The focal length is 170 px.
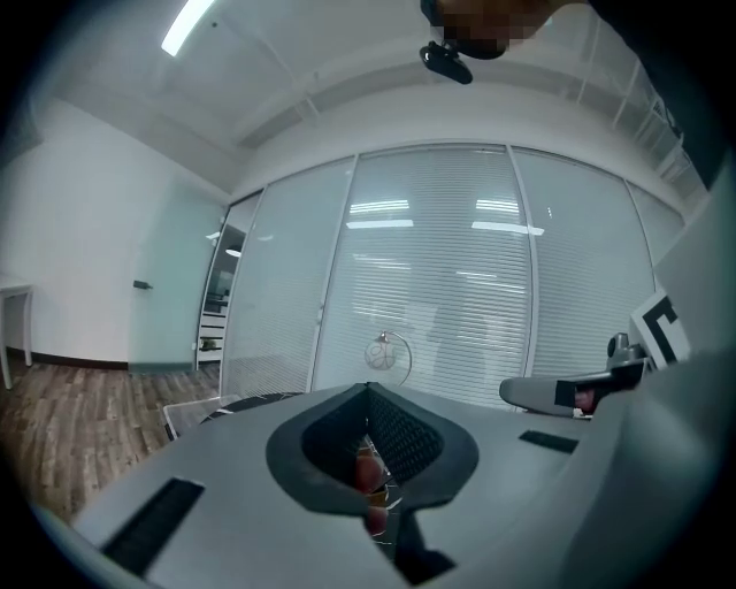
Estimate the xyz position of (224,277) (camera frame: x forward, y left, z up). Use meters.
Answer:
(2.058, 2.050, 0.255)

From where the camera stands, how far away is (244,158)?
197.6 cm

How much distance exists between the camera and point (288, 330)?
109.5cm

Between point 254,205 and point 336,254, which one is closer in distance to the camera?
point 336,254

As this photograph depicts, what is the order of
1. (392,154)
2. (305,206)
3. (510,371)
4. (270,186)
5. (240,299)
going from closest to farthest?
1. (510,371)
2. (392,154)
3. (305,206)
4. (240,299)
5. (270,186)

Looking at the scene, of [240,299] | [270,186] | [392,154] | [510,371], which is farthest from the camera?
[270,186]

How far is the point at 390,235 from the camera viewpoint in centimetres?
95.0

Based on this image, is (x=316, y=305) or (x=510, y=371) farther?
(x=316, y=305)

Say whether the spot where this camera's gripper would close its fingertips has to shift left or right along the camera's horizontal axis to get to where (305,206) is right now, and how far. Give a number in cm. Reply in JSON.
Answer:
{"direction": "left", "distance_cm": 50.6}

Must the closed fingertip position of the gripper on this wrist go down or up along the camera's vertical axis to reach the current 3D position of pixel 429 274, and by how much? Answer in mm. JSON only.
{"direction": "up", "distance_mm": 161}

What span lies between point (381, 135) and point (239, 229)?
192.4 cm

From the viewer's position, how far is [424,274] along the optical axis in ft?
2.79

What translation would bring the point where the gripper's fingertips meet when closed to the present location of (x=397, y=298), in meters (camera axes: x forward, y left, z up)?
(0.770, -0.139, 0.039)

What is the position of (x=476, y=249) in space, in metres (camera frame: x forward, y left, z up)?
(0.777, -0.544, 0.235)

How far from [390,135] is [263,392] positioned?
2.21m

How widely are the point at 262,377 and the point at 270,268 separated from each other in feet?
2.80

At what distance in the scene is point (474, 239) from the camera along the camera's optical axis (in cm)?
78.7

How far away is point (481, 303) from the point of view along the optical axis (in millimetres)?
735

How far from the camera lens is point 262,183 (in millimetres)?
1579

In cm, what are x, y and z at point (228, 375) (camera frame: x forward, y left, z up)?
(131.9, 135.3, -77.3)

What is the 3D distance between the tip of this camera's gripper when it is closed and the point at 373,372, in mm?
827

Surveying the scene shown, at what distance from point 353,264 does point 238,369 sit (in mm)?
1381

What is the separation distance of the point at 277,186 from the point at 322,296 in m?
1.34

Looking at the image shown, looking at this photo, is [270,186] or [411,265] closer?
[411,265]

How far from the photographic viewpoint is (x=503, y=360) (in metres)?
0.66

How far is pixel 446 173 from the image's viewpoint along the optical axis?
89.1 cm

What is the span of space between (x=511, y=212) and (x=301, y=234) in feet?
4.40
